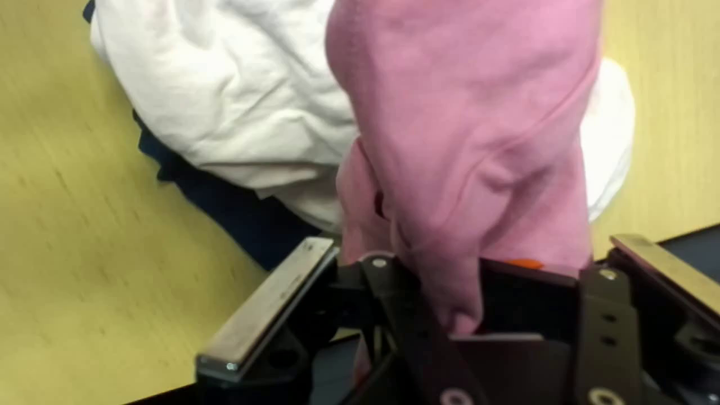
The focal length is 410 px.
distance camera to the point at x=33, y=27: 0.29 m
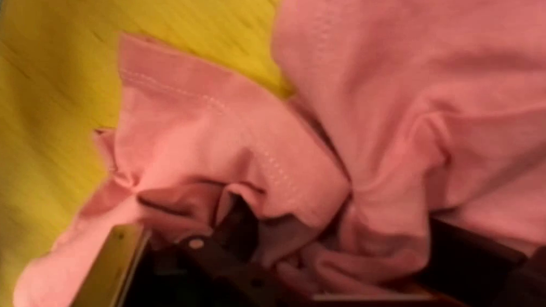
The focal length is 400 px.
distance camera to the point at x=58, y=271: 0.14 m
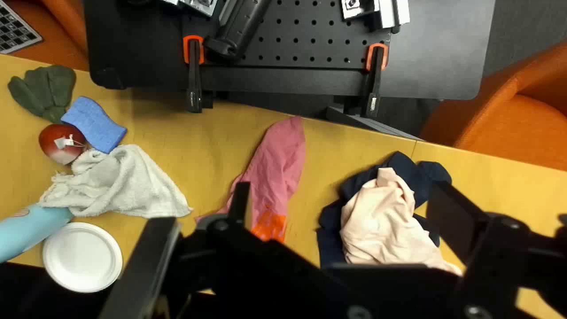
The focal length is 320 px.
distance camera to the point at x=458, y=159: 0.72 m
